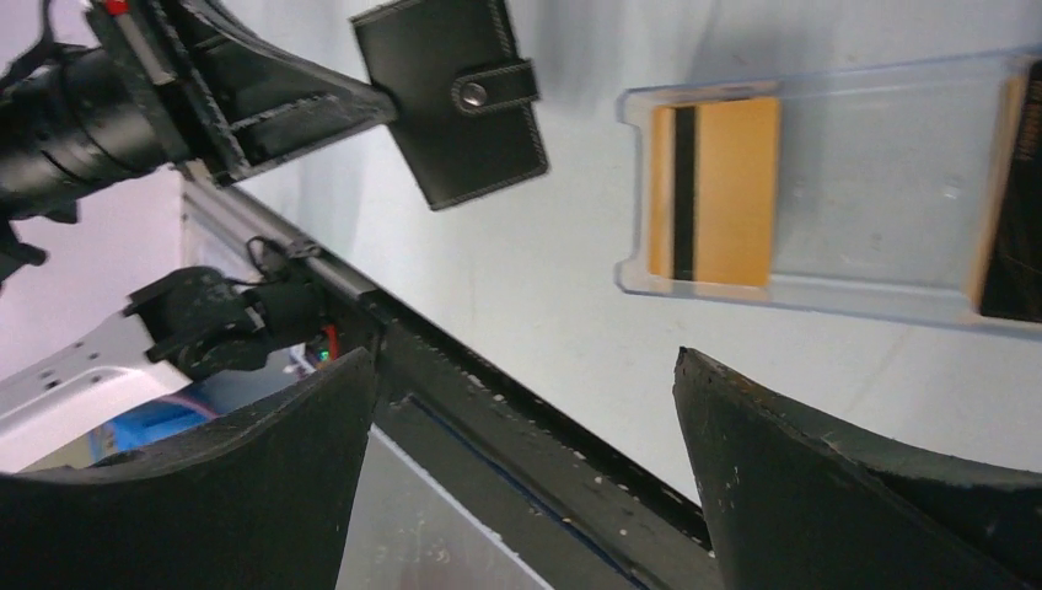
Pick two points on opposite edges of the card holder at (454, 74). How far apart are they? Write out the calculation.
Actual size ~ 7.3 cm
Opposite edges: (400, 112), (531, 64)
Size in the image = sqrt((531 - 400)**2 + (112 - 64)**2) = 140 px
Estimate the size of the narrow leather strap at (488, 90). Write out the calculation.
Actual size ~ 4.5 cm
Opposite edges: (452, 98), (535, 80)
Size in the image = sqrt((535 - 452)**2 + (98 - 80)**2) = 85 px
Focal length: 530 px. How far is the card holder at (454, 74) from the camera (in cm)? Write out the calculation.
Distance = focal length * actual size / size in the image = 530 * 7.3 / 140 = 27.6 cm
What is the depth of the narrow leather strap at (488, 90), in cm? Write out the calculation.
Distance = focal length * actual size / size in the image = 530 * 4.5 / 85 = 28.1 cm
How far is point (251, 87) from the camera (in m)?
0.256
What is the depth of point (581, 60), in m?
0.315
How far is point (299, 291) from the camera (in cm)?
49.9
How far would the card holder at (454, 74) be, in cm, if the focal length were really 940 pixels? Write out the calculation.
Distance = focal length * actual size / size in the image = 940 * 7.3 / 140 = 49.0 cm
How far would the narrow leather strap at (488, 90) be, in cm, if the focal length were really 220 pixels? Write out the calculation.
Distance = focal length * actual size / size in the image = 220 * 4.5 / 85 = 11.6 cm
